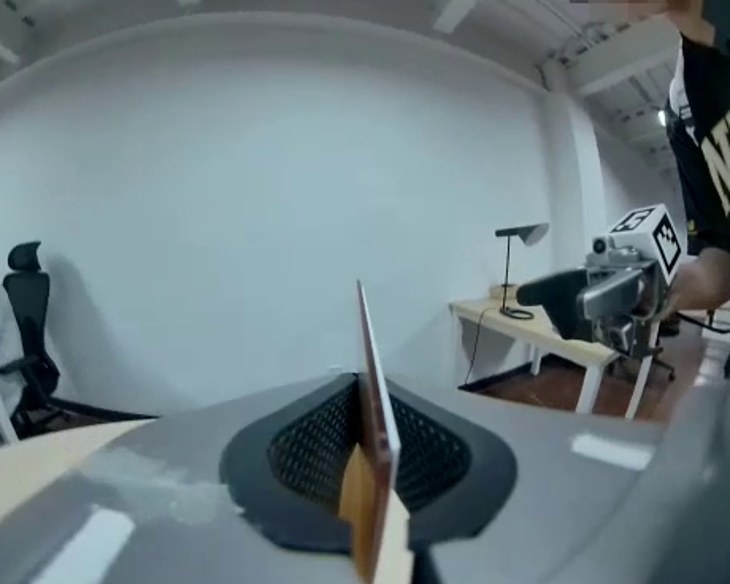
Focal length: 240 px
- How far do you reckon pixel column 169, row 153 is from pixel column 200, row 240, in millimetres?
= 517
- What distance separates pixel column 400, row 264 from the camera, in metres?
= 1.403
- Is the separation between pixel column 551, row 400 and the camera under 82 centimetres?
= no
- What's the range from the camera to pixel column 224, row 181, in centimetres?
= 102.8
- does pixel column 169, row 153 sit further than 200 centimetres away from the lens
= no
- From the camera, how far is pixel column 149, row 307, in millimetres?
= 1029
